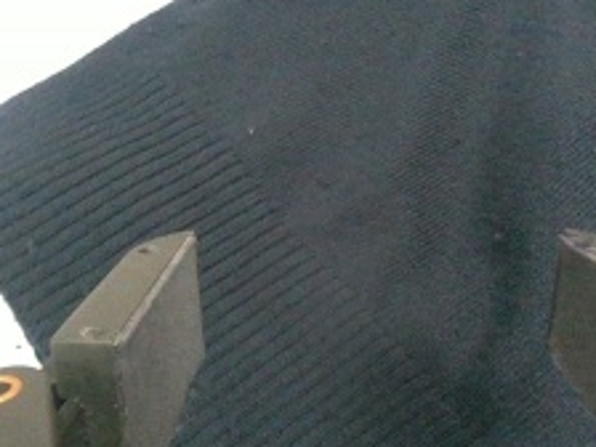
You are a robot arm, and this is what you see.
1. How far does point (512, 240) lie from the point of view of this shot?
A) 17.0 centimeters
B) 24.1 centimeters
A
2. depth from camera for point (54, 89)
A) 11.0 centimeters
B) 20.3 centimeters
B
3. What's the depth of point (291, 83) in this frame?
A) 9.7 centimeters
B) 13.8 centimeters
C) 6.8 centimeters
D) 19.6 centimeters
D
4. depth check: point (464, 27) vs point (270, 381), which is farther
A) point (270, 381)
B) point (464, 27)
B
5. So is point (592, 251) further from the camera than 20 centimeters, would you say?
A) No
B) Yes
A
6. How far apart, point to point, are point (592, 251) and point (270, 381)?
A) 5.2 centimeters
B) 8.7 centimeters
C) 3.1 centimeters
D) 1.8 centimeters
B
